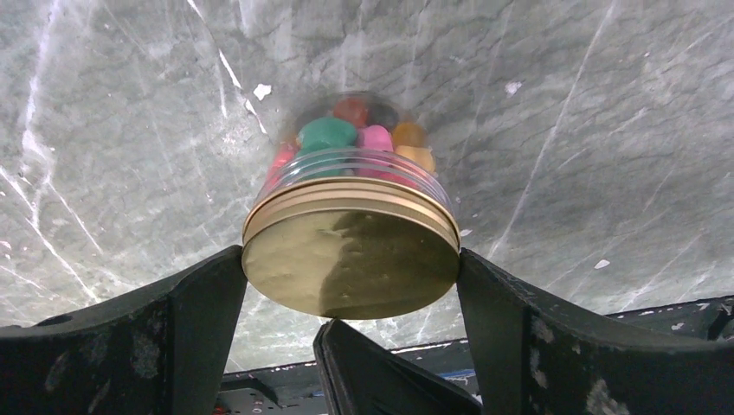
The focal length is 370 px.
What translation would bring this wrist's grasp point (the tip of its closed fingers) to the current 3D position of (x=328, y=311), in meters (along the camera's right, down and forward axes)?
(-0.010, 0.025, 0.006)

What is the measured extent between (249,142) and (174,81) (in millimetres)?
41

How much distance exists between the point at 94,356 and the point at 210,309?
48 mm

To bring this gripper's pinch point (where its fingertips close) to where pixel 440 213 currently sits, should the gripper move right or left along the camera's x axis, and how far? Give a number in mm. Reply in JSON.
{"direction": "right", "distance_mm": 31}

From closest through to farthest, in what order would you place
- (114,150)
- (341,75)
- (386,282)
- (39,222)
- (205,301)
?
1. (205,301)
2. (386,282)
3. (341,75)
4. (114,150)
5. (39,222)

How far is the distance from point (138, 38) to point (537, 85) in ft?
0.558

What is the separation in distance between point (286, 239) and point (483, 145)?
11.5 cm

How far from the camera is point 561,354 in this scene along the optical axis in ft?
0.227

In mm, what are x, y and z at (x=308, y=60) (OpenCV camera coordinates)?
(-24, -63, 157)

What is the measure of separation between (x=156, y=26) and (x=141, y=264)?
0.536ft

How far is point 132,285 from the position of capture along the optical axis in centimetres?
26.4

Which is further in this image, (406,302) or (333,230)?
(406,302)

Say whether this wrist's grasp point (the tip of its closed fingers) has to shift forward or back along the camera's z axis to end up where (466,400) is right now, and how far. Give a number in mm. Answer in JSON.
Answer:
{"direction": "forward", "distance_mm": 19}

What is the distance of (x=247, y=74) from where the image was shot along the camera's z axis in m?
0.161

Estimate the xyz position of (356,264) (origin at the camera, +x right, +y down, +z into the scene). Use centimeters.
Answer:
(-0.3, 1.9, 13.2)

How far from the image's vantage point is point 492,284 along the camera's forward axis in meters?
0.107

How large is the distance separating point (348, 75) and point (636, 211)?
0.620 ft

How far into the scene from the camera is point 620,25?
0.489 feet

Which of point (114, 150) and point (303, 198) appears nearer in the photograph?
point (303, 198)

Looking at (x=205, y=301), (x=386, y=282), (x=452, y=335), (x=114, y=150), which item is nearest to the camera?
(x=205, y=301)

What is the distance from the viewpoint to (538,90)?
0.168 metres

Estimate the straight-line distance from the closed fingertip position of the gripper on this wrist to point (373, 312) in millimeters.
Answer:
28

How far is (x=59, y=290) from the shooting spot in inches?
10.51

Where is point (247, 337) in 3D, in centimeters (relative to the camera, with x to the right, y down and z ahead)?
(-10.1, 10.9, 31.7)

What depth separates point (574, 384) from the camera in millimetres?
65

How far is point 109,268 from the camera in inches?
9.86

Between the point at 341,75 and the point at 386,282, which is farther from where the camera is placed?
the point at 341,75
